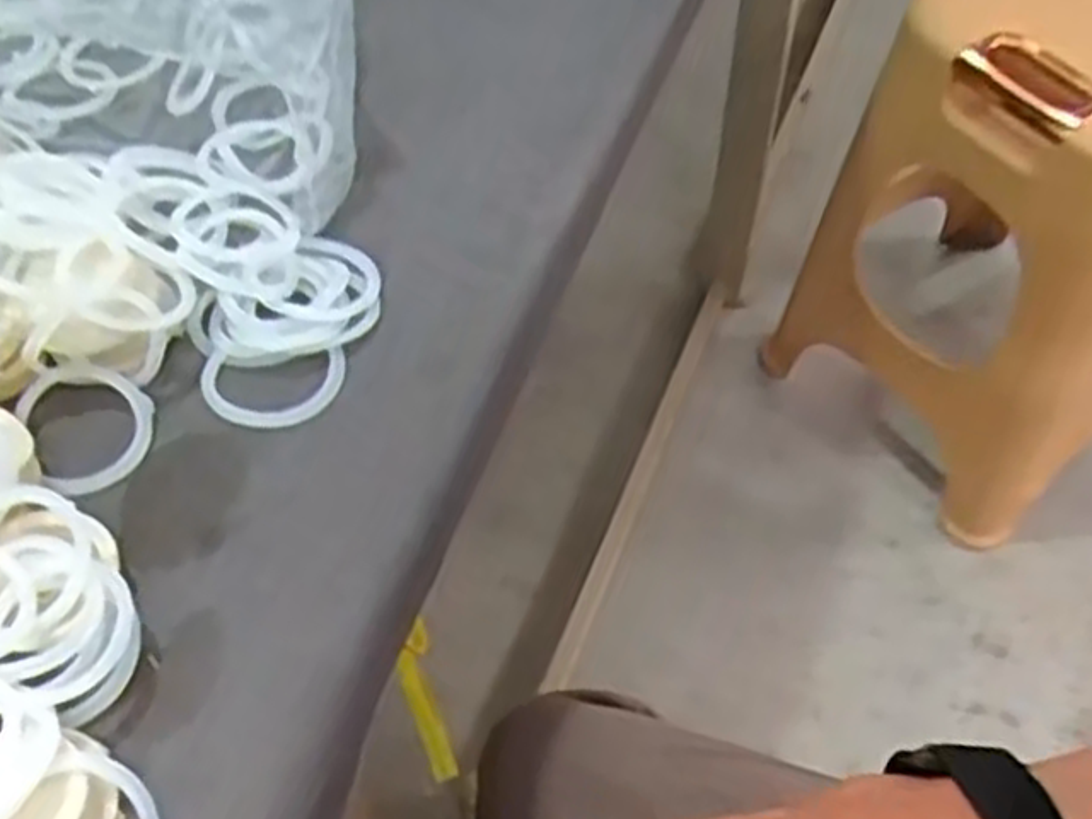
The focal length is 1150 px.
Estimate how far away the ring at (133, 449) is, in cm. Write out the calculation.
Endpoints: (15, 414), (155, 414)
Actual size ≈ 5.8 cm
Size in pixels = 155 − 15 = 140 px
Depth = focal length × actual size / size in pixels = 1150 × 5.8 / 140 = 47.6 cm
